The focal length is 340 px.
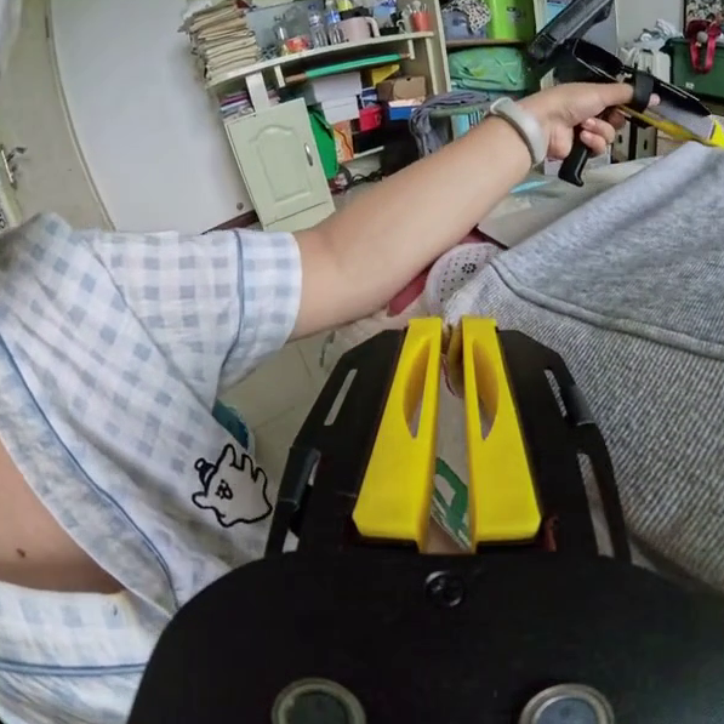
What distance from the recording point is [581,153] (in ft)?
0.841

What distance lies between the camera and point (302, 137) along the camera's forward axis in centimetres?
163.7

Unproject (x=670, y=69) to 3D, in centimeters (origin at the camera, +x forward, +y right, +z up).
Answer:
(92.2, 168.5, 170.4)

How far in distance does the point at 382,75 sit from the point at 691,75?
6.526 ft

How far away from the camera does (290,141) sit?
163.3cm

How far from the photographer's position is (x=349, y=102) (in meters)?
1.808

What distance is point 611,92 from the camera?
200mm

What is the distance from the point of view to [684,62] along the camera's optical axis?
81.6 cm

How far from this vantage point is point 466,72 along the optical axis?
1.629 meters

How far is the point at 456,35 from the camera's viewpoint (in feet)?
4.753

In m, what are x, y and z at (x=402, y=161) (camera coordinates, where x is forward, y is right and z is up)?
(2.028, 0.217, 1.329)

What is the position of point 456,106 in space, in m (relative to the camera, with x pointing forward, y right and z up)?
(1.285, 0.391, 1.212)

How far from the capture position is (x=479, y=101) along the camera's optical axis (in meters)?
1.259
